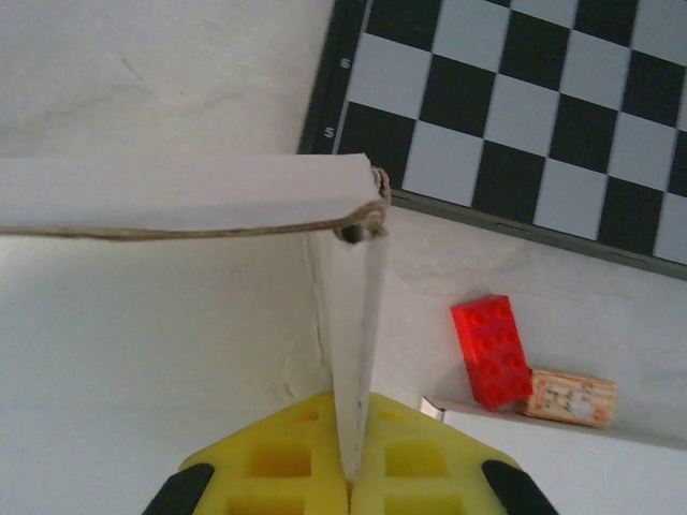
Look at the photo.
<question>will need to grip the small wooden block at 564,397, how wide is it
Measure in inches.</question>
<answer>1.1</answer>
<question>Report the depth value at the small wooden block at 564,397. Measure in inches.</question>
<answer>10.4</answer>
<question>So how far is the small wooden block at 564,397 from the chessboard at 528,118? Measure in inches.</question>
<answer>6.8</answer>
